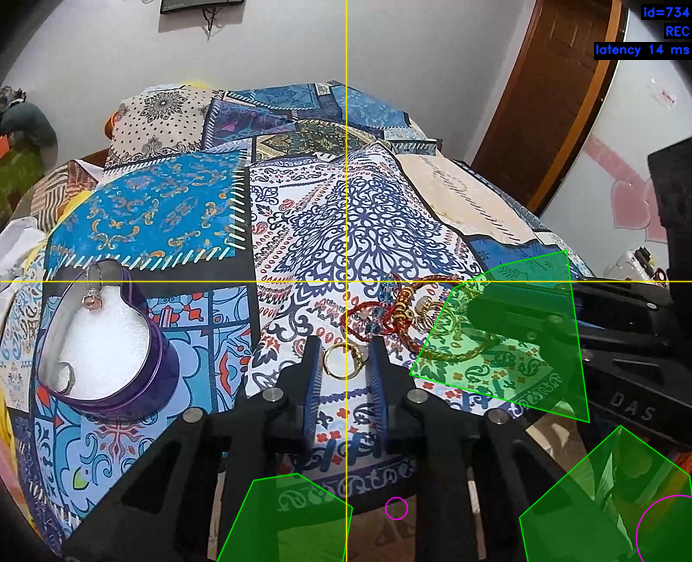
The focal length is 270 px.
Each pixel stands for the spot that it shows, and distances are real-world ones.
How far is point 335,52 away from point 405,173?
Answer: 1.335 m
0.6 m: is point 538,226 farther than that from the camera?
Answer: no
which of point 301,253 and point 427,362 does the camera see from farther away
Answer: point 301,253
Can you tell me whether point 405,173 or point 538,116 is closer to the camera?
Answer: point 405,173
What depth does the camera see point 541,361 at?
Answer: 0.110 m
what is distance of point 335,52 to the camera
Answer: 1.034 m
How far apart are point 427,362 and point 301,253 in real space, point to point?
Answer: 0.106 m
